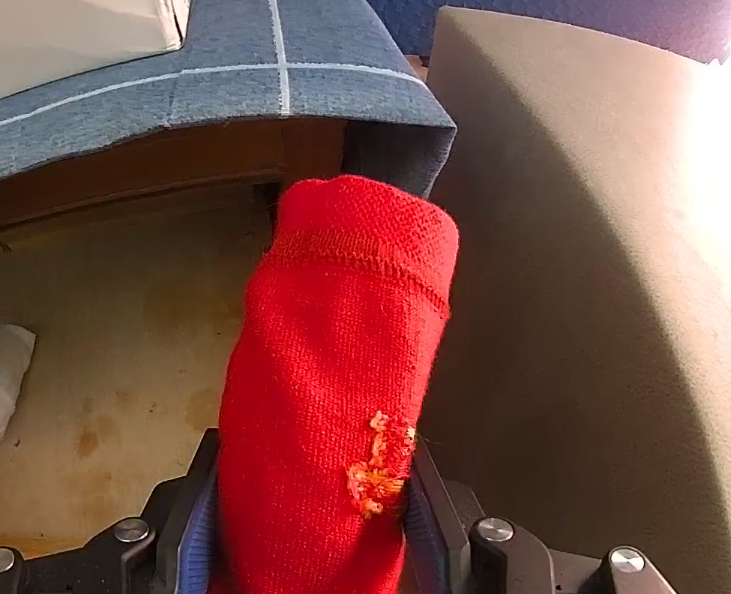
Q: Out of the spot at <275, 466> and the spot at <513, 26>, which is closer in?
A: The spot at <275, 466>
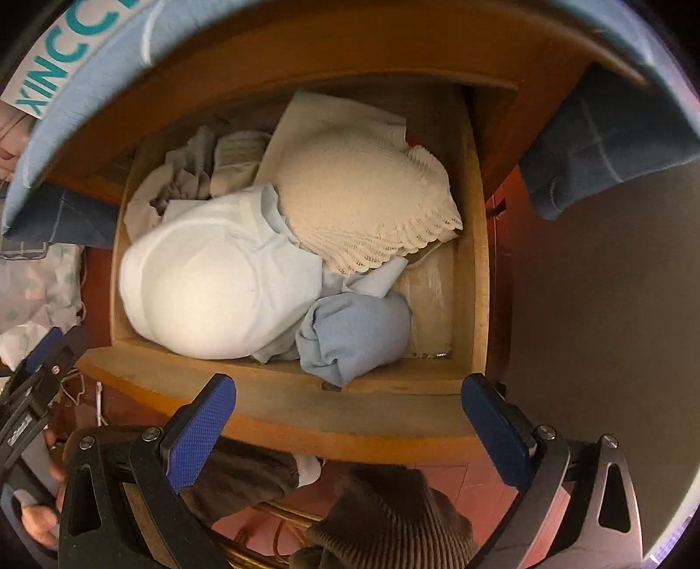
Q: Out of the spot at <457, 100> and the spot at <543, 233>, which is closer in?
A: The spot at <457, 100>
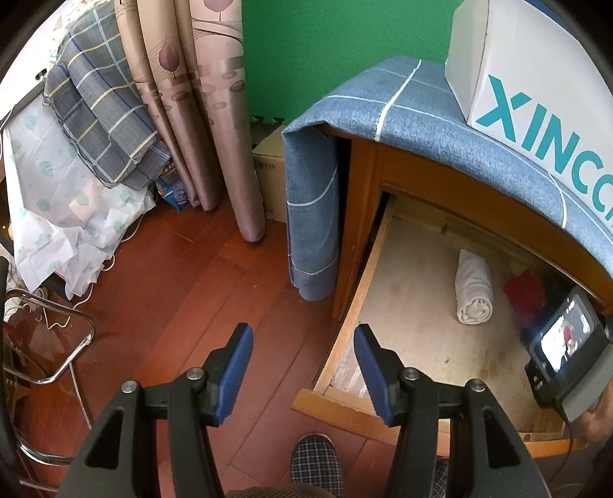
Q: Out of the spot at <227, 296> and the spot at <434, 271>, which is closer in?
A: The spot at <434, 271>
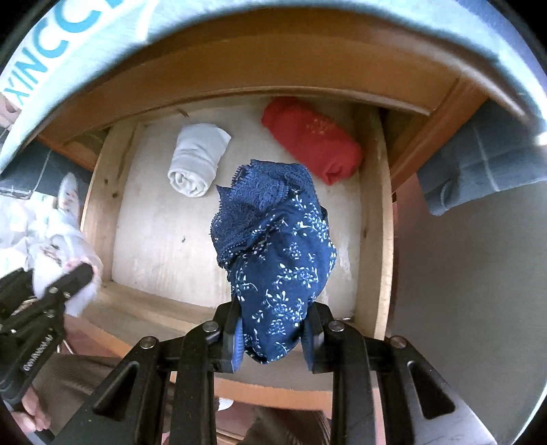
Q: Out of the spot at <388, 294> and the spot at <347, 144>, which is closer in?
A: The spot at <388, 294>
